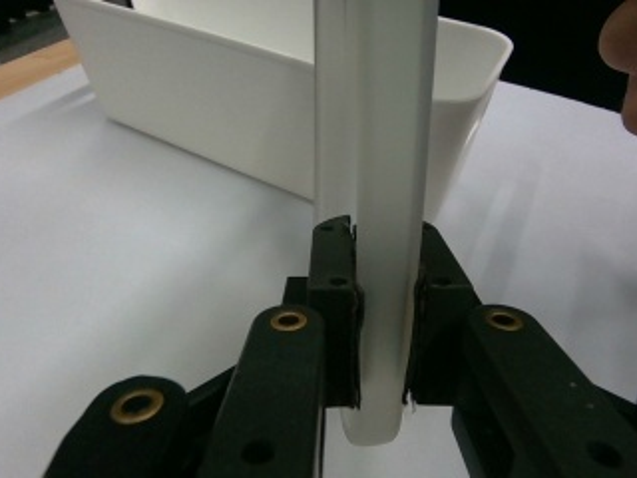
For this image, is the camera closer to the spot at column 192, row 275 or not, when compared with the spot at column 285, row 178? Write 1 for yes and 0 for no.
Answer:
1
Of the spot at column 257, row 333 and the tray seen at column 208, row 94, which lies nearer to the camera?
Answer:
the spot at column 257, row 333
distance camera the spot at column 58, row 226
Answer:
10.0 inches
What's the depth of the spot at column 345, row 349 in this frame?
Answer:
3.1 inches
